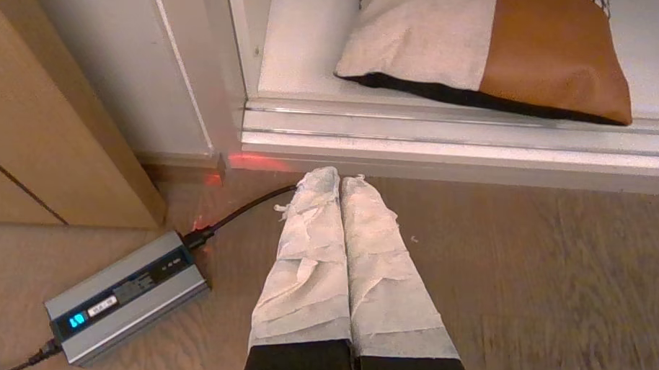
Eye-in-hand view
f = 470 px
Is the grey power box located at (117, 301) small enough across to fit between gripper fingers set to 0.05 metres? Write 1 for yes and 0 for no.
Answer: 0
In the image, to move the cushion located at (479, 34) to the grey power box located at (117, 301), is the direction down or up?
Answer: Down
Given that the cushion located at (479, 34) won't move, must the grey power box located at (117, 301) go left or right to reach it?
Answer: Right
